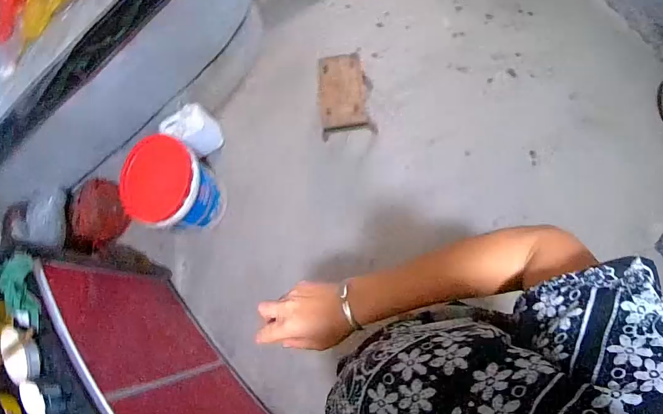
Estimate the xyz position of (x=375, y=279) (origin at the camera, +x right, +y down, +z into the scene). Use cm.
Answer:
(4.4, 7.6, 39.5)

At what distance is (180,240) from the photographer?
1490 millimetres

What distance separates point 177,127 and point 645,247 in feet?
6.327

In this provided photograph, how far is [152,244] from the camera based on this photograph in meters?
1.424

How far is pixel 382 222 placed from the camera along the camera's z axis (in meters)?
1.403

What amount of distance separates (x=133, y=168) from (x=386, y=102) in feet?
3.402

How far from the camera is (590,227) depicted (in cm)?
125.6

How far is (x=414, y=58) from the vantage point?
1.514m

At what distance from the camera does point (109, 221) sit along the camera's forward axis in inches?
52.61

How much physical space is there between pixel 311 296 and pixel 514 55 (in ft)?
4.988

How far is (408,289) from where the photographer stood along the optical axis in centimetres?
37.7

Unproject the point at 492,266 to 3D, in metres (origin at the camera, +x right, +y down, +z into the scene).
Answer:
(0.152, 0.060, 0.342)

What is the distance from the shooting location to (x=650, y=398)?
117 mm

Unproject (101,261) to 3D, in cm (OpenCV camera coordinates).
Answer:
(-95.2, 24.9, 136.2)

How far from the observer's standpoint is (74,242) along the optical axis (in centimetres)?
129.9
